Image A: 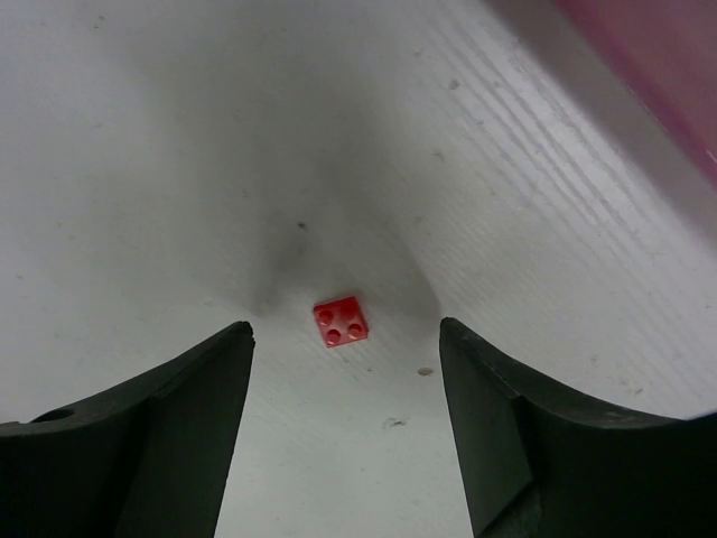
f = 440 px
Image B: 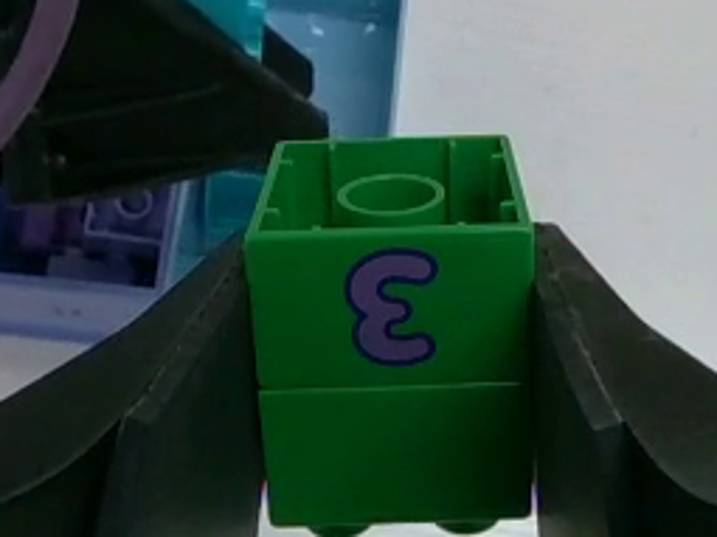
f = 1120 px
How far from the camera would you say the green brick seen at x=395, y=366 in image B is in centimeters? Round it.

~13 cm.

